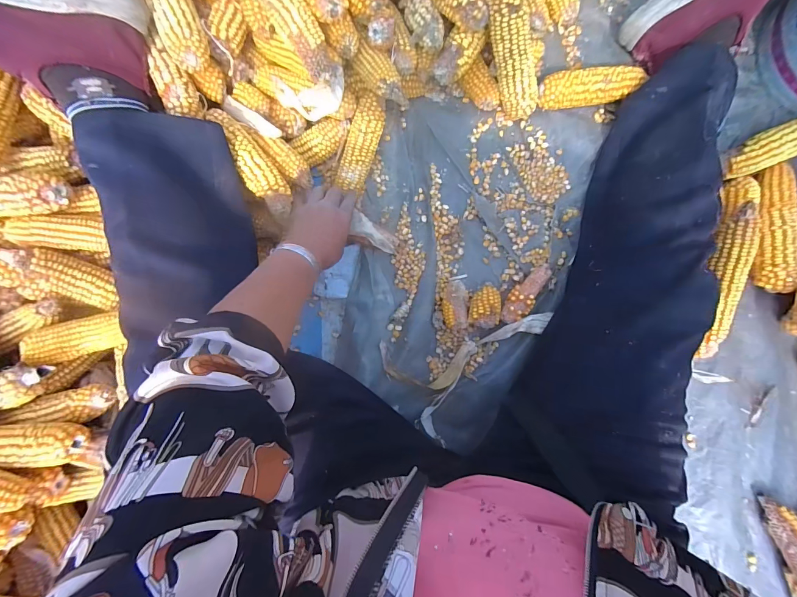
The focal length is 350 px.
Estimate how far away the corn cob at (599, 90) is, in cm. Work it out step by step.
Edge pixels: (539, 91), (646, 80)
True size ≈ 16.3 cm
Apparent size = sqrt((646 - 539)^2 + (91 - 80)^2) = 108 px
Depth = focal length * true size / apparent size = 350 * 16.3 / 108 = 52.8 cm
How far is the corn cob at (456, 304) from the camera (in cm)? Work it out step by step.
Edge pixels: (455, 278), (454, 331)
True size ≈ 8.4 cm
Apparent size = sqrt((455 - 454)^2 + (331 - 278)^2) = 53 px
Depth = focal length * true size / apparent size = 350 * 8.4 / 53 = 55.5 cm
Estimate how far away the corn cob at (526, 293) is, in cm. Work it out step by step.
Edge pixels: (543, 264), (509, 323)
True size ≈ 10.6 cm
Apparent size = sqrt((543 - 509)^2 + (323 - 264)^2) = 68 px
Depth = focal length * true size / apparent size = 350 * 10.6 / 68 = 54.6 cm
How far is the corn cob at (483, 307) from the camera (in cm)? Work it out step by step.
Edge pixels: (485, 285), (485, 328)
True size ≈ 6.7 cm
Apparent size = 328 - 285 = 43 px
Depth = focal length * true size / apparent size = 350 * 6.7 / 43 = 54.5 cm
